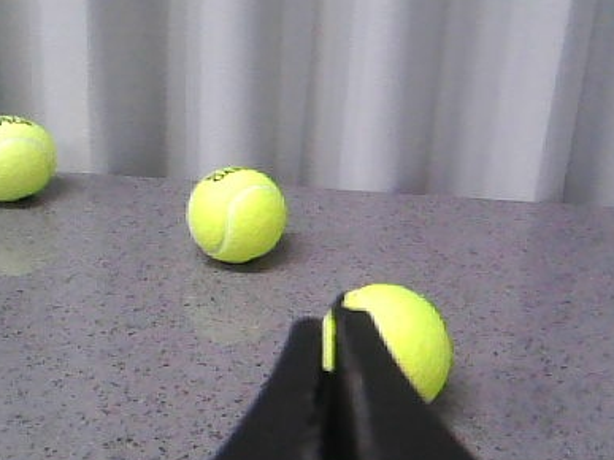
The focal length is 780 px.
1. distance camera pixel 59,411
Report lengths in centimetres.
The camera is 40.0 cm from pixel 59,411.
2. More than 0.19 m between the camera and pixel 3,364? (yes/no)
yes
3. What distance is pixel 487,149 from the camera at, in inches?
Estimated at 27.3 in.
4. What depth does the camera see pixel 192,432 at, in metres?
0.393 m or so.
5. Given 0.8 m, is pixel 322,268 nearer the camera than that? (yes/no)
yes
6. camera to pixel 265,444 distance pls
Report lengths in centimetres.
Roughly 8.2 cm from the viewpoint.
